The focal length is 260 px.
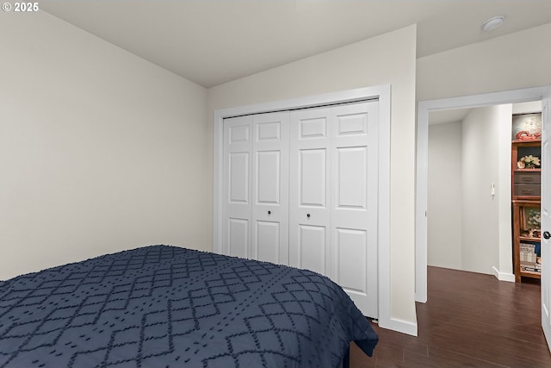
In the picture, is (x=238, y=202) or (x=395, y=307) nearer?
(x=395, y=307)

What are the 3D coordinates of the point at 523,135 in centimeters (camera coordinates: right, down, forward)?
(342, -66, 363)

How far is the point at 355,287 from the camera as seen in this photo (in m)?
2.53

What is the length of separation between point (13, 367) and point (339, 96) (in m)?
2.66

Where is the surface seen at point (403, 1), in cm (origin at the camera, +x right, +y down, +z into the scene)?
(93, -133, 191)

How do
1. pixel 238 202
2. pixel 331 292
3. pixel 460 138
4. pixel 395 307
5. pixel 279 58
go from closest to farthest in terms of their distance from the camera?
pixel 331 292
pixel 395 307
pixel 279 58
pixel 238 202
pixel 460 138

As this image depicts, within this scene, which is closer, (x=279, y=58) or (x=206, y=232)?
(x=279, y=58)

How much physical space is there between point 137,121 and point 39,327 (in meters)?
2.12

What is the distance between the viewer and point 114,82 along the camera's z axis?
2475mm

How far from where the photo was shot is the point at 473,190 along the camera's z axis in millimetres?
4562

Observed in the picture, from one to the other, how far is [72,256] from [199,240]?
145 centimetres

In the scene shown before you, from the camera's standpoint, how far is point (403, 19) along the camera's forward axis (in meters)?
2.12

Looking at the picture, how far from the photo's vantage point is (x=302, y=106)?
110 inches

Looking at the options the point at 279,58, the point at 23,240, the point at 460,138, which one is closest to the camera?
the point at 23,240

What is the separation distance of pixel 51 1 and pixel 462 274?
5487mm

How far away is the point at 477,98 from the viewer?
8.61 feet

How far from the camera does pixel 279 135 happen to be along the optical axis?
299 cm

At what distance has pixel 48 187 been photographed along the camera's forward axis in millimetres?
2020

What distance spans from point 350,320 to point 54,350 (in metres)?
1.36

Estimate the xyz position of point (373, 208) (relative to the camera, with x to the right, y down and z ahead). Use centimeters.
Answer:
(90, 23, 244)

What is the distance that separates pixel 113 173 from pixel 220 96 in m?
1.64

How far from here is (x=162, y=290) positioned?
4.32 feet

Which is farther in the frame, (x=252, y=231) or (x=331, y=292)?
(x=252, y=231)
